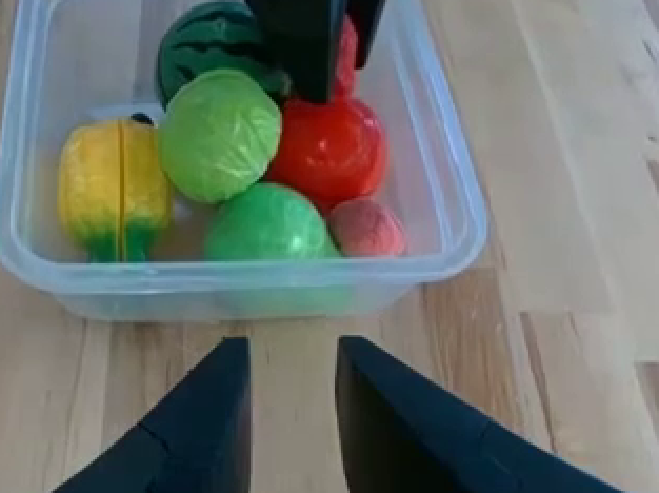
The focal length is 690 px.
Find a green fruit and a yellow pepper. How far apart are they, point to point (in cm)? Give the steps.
Green fruit: pixel (217, 131), depth ~ 25.5 cm
Yellow pepper: pixel (110, 175), depth ~ 26.9 cm
Offset in the image plane ~ 4.5 cm
Depth offset = 26.9 - 25.5 = 1.4 cm
Straight-line distance = sqrt(offset in the image plane**2 + depth offset**2) = sqrt(4.5**2 + 1.4**2) = 4.7 cm
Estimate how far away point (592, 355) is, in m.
0.299
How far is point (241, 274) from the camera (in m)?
0.225
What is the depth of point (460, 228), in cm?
24.0
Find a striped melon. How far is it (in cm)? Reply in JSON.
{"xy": [213, 38], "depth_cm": 29.6}
